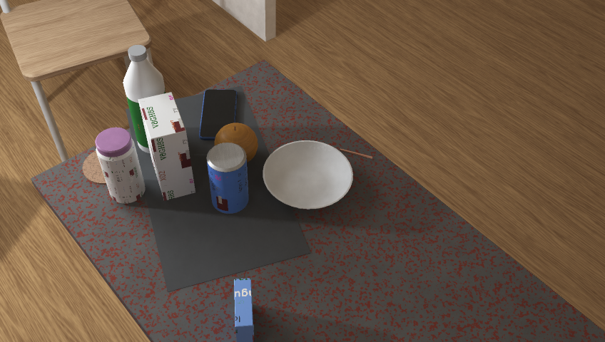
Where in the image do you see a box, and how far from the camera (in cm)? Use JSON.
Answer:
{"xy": [243, 310], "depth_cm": 88.7}

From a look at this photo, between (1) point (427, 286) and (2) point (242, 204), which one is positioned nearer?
(1) point (427, 286)

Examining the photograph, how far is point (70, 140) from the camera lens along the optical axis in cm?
244.3

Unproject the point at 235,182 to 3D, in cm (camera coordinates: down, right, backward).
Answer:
(2.0, -11.3, -103.2)

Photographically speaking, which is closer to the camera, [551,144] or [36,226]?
[36,226]

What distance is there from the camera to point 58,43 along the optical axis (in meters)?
2.111

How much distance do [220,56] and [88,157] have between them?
5.632 feet

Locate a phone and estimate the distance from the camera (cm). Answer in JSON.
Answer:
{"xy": [217, 112], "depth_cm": 125.3}

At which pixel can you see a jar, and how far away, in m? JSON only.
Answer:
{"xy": [120, 164], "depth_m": 1.021}

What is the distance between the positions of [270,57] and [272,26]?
156mm

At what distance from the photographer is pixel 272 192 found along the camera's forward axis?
1100 millimetres

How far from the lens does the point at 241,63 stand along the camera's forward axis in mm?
2787

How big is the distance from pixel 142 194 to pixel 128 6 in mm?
1371

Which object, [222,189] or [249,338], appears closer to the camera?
[249,338]

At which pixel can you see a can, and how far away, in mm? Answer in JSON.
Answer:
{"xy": [228, 177], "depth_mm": 1018}

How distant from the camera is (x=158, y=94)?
42.85 inches

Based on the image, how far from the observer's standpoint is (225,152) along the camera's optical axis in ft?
3.376

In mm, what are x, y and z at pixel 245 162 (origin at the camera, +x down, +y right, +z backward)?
(-15, -95, -1022)

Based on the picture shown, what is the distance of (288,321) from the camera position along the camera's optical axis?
966mm

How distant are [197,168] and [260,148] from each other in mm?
127

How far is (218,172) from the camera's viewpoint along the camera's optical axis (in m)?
1.010
